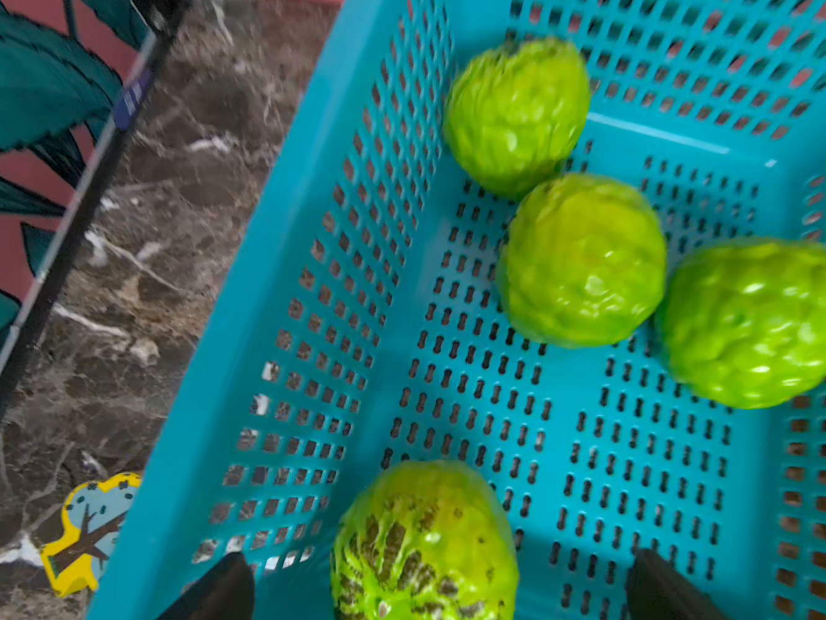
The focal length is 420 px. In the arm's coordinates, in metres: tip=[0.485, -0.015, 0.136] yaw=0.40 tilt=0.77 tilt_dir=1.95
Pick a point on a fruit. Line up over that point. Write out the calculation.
Fruit: pixel (424, 562)
Going straight down, the gripper lands at: (434, 540)
Gap right in the image: about -0.004 m
Gap up in the image: about -0.006 m
Image right, in the arm's axes = (cos(yaw), sin(yaw)) = (cos(0.40), sin(0.40)) = (0.921, 0.389)
Image up, in the arm's axes = (-sin(yaw), cos(yaw)) = (-0.389, 0.921)
Move = gap right * image right + gap up * image up = -0.004 * (0.921, 0.389) + (-0.006) * (-0.389, 0.921) = (-0.001, -0.007) m
Target = tip + move = (0.485, -0.015) + (-0.001, -0.007) = (0.484, -0.022) m
Distance to move = sqrt((-0.001)^2 + (-0.007)^2) = 0.007 m
Lined up already (within 0.02 m)? 0.007 < 0.02, so yes
